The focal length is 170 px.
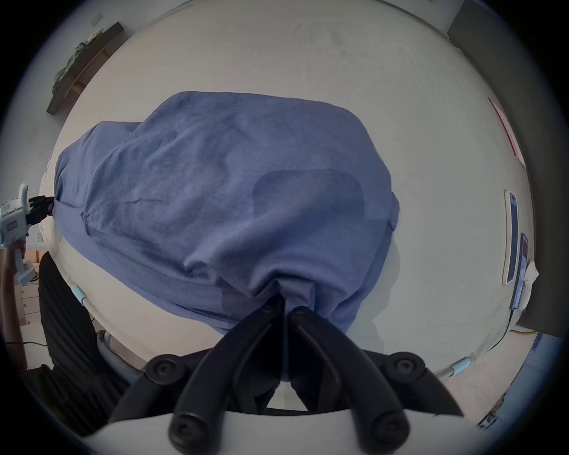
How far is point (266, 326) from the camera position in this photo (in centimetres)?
7.6

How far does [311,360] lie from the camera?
0.206ft

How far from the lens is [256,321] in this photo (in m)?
0.079

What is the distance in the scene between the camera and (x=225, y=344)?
0.060 m

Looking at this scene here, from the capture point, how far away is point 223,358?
0.050m

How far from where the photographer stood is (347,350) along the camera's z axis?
0.056 m

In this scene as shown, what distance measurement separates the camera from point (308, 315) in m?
0.083

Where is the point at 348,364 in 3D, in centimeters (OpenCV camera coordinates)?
(2.5, 5.2, 4.8)

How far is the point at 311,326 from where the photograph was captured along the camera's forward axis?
0.244 feet

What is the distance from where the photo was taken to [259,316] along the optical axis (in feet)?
0.272
